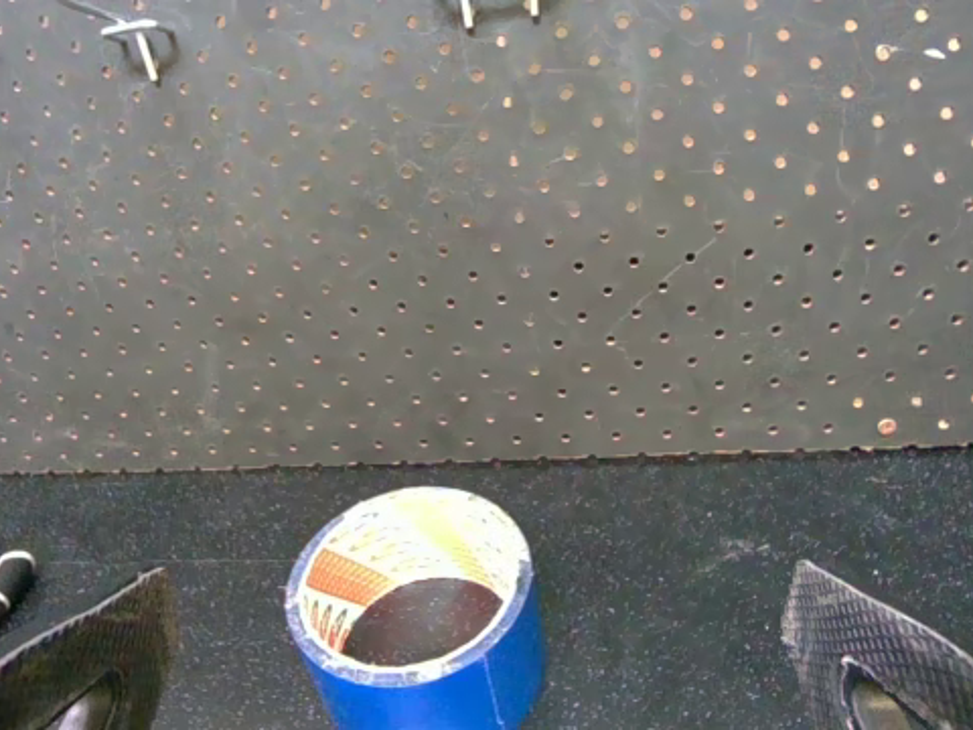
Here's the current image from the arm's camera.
**Question:** Along the gripper's pointing direction, would the tape roll at 418,611 lie beyond a 300 millimeters advance? (yes/no)
**Answer:** No

**Question:** Check the distance from my fingertips to the pegboard at 647,266.
**Answer:** About 233 millimeters

**Question:** In the gripper's frame, what is the left/right and up/down move toward the tape roll at 418,611?
**Answer:** 30 millimeters left, 153 millimeters down

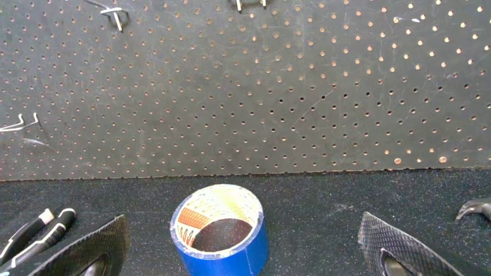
**Question:** Along the gripper's pointing direction, would the tape roll at 221,229 lie beyond a 100 millimeters advance? (yes/no)
**Answer:** Yes

**Question:** In the gripper's frame, what is the left/right and up/down move toward the tape roll at 221,229?
**Answer:** 29 millimeters left, 153 millimeters down

